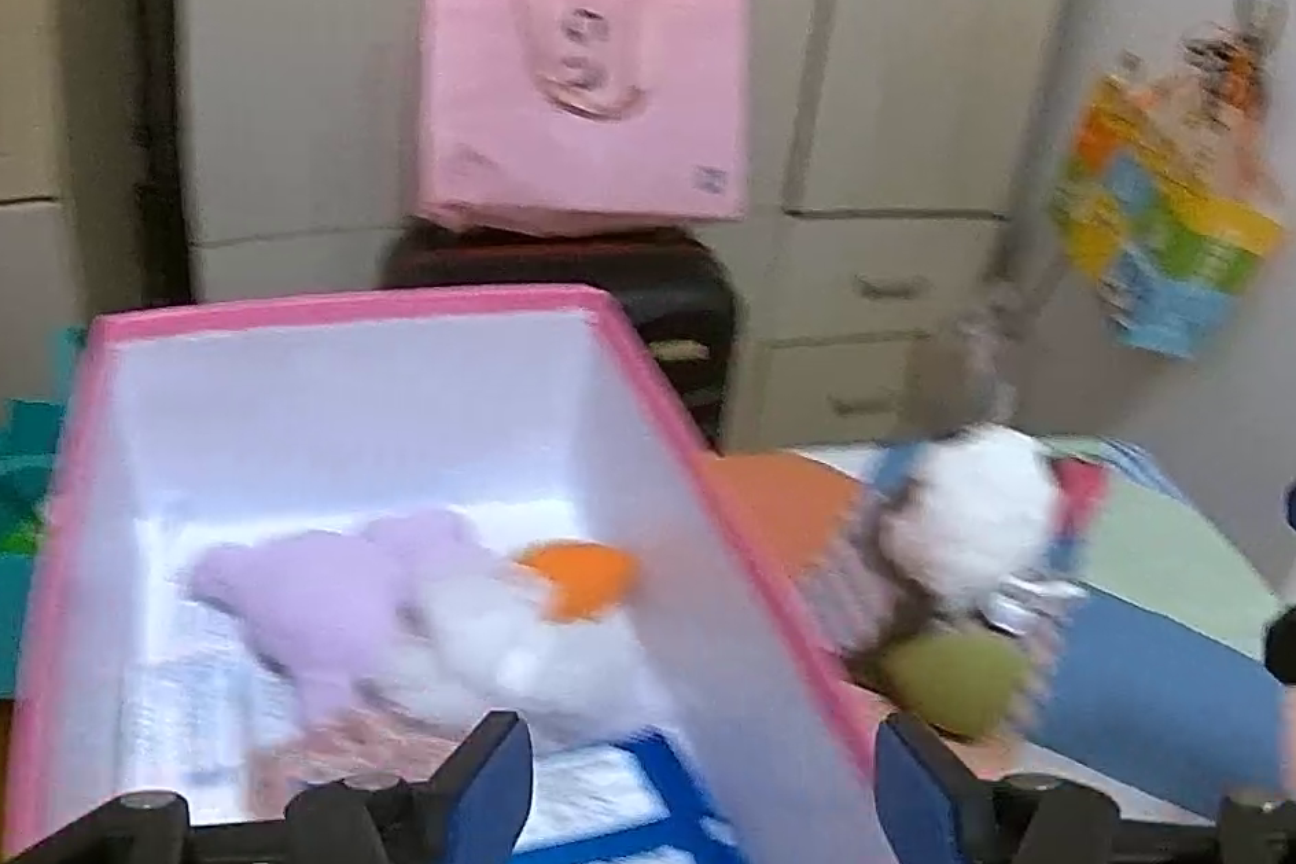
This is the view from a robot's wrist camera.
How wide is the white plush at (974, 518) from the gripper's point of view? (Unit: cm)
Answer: 8.2 centimetres
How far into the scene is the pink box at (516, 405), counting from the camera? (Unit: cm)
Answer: 43.4 centimetres
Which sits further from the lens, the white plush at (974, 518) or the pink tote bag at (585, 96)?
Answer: the pink tote bag
